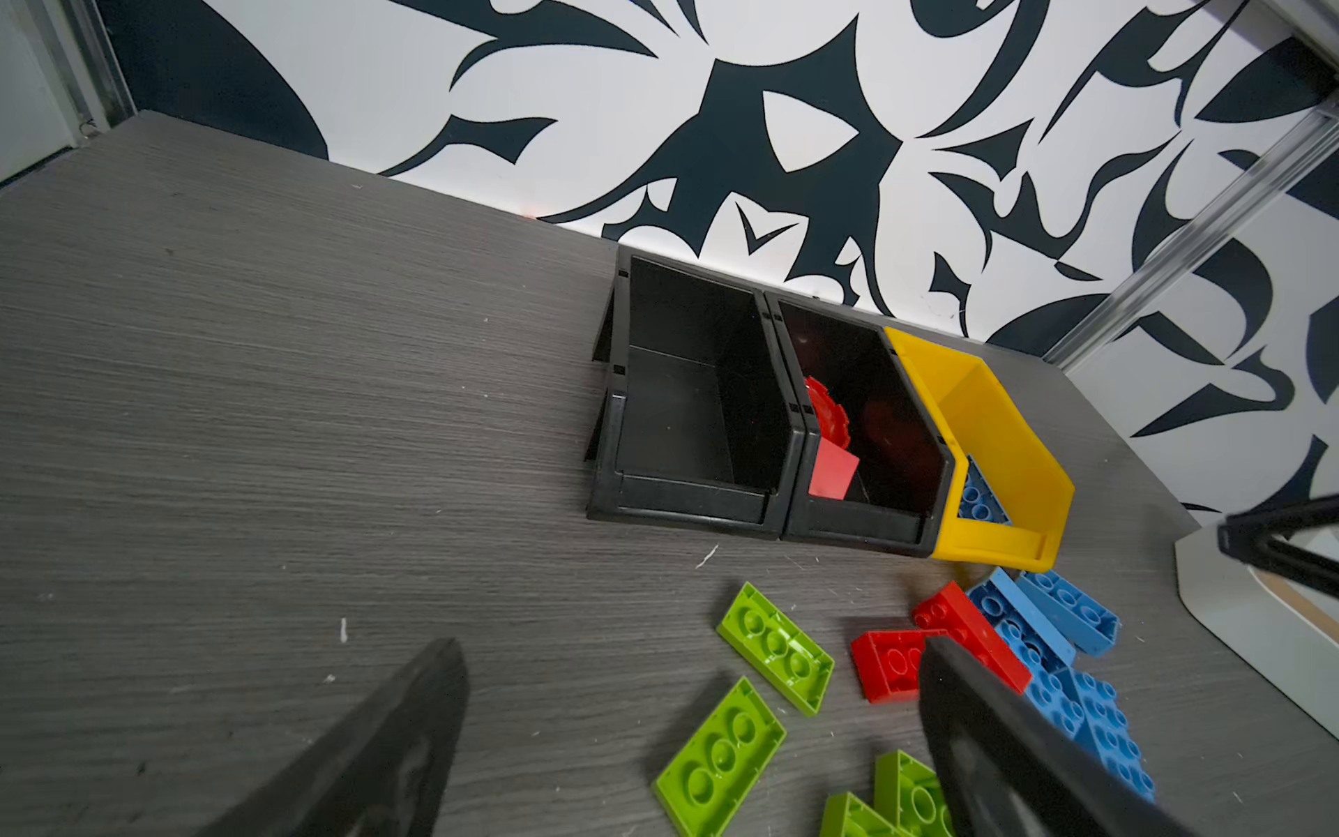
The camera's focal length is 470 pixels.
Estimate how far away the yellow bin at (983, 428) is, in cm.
40.7
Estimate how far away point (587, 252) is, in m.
0.48
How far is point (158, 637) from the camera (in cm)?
18.7
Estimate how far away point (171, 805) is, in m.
0.16
